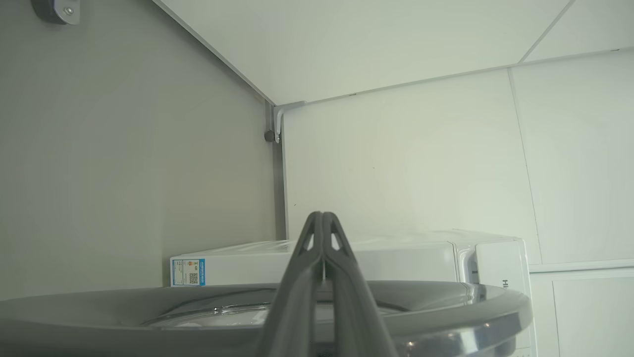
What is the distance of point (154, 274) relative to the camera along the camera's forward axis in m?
0.542

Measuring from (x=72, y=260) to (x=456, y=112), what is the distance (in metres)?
1.113

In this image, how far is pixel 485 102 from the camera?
85.9 cm

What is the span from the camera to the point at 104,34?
519 millimetres

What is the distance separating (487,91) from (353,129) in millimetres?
493

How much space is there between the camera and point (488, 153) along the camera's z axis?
0.841 metres

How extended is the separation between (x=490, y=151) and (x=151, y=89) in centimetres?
105.4

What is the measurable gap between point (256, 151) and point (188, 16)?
0.499 meters

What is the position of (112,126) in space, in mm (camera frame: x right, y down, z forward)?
(-442, -106, 511)

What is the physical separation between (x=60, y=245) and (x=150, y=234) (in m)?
0.169

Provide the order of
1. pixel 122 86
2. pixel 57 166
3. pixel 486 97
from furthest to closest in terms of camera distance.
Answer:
pixel 486 97
pixel 122 86
pixel 57 166

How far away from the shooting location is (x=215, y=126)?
81.3cm

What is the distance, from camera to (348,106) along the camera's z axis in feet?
3.426

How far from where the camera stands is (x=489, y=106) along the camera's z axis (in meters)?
0.854

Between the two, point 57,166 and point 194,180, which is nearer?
point 57,166

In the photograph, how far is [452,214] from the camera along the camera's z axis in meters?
0.848

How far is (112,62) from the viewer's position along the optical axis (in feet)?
1.737

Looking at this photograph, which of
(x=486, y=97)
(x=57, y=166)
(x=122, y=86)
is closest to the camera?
(x=57, y=166)

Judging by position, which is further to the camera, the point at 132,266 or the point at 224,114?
the point at 224,114

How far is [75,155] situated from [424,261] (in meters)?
0.653

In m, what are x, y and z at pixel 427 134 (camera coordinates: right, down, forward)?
(0.406, -0.152, 0.918)

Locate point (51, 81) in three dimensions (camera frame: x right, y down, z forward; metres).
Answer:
(-0.486, -0.173, 0.417)

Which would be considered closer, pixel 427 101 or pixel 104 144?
pixel 104 144
